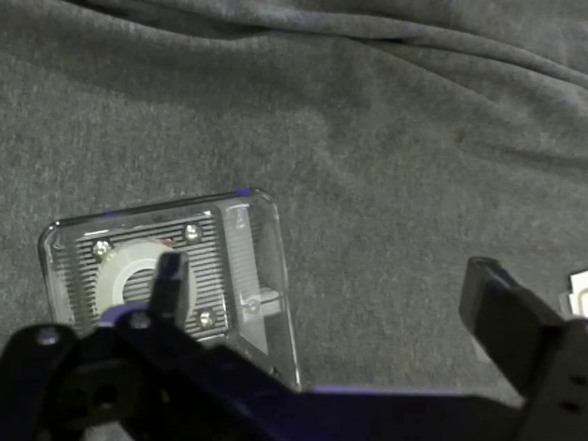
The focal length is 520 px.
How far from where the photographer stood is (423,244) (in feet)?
1.193

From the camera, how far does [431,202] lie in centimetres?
36.3

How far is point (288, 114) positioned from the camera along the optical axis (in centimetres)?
31.7

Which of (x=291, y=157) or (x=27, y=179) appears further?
(x=291, y=157)

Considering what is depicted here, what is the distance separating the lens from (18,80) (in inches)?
10.26

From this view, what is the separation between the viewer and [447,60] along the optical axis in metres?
0.341

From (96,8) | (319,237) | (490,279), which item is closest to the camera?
(490,279)

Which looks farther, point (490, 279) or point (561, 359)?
point (490, 279)

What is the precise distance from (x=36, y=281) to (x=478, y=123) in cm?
29.8

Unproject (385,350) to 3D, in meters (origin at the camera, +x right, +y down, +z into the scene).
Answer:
(0.061, 0.088, 0.361)

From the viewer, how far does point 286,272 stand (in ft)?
1.076

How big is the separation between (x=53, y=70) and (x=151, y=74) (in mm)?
52

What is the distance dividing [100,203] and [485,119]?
0.845 feet

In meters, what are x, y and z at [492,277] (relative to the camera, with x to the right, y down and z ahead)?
(0.056, 0.016, 0.153)

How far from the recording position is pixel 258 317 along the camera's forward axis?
323 mm

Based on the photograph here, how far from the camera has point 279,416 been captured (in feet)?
0.262

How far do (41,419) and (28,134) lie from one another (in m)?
0.226

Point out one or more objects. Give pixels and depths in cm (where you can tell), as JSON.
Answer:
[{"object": "small clear plastic tray", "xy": [269, 245]}, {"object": "white tape roll", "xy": [111, 281], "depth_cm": 28.7}]
